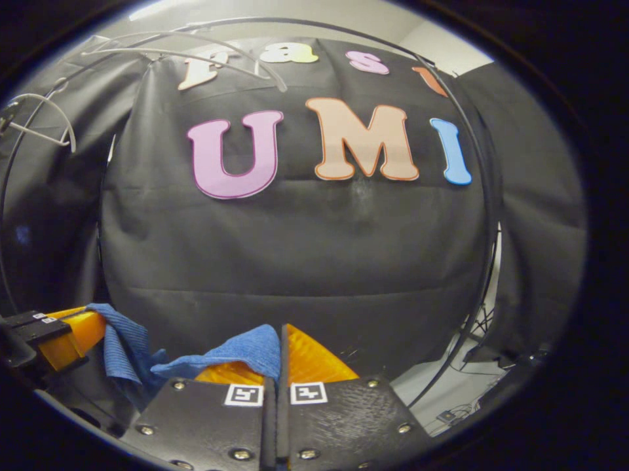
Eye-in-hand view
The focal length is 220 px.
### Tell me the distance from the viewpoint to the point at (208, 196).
around 51.5 cm

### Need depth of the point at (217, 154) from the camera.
around 51.7 cm

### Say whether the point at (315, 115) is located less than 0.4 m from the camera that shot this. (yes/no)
no

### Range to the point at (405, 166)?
around 59.1 cm

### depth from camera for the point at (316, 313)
around 54.6 cm

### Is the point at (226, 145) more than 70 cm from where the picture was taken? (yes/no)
no

